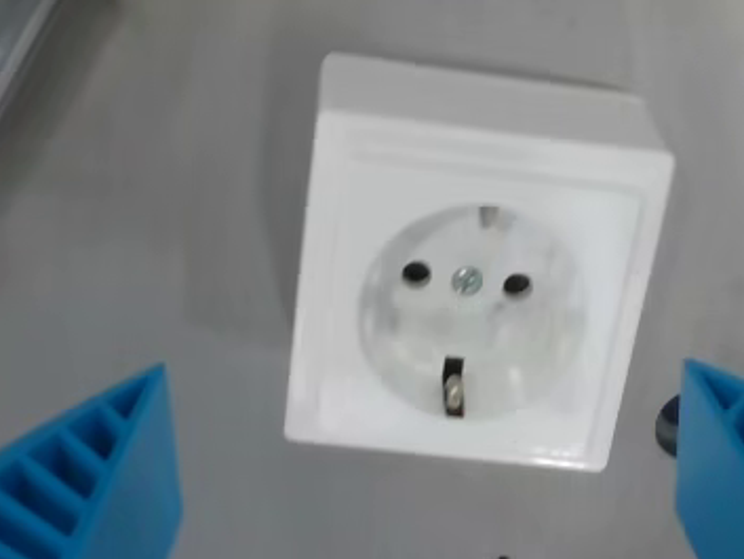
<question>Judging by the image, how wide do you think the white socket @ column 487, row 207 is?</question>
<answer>About 6.0 cm.</answer>
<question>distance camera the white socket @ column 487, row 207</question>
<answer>That's 22.4 cm.</answer>
